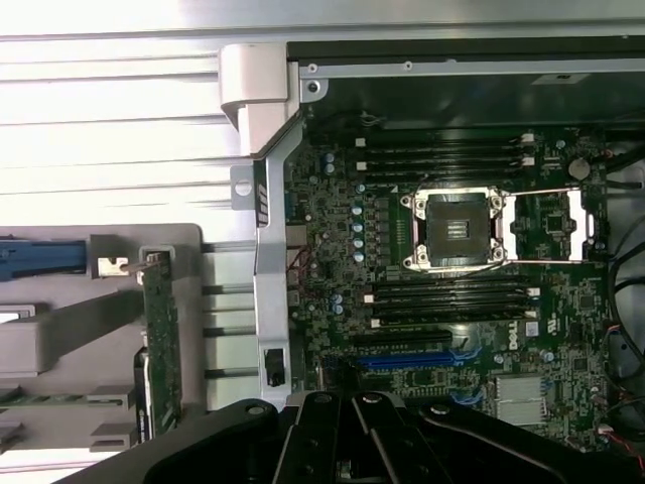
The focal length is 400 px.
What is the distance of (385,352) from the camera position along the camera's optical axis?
1.180 feet

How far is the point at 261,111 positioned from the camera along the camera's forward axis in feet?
0.68

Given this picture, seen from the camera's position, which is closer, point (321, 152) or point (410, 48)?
point (410, 48)

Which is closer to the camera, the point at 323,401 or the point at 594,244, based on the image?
the point at 323,401

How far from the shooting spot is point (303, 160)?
1.156 feet

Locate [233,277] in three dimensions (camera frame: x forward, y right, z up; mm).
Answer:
(374, -83, -29)

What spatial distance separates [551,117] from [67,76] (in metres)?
0.44

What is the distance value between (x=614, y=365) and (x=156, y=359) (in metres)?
0.41

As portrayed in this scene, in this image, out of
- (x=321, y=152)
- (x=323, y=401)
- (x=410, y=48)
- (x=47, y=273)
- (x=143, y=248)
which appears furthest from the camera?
(x=321, y=152)

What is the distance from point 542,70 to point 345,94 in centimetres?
10.6

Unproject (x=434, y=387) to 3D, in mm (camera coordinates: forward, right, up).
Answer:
(363, 104, -130)

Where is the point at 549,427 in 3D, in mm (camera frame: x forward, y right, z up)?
(368, 214, -169)

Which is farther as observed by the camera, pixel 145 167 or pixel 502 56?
pixel 145 167

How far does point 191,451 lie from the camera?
83mm

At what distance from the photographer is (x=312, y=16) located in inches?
14.37

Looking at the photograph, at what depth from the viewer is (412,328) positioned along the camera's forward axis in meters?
0.36

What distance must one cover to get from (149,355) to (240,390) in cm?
11.5

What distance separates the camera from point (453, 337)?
1.186ft

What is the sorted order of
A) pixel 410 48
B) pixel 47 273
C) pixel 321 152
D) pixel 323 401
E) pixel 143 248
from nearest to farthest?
1. pixel 323 401
2. pixel 410 48
3. pixel 47 273
4. pixel 143 248
5. pixel 321 152

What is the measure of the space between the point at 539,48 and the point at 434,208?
165 millimetres

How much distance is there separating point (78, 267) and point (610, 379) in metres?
0.47

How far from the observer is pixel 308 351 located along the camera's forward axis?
1.176ft

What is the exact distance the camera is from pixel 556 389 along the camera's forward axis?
0.37 m
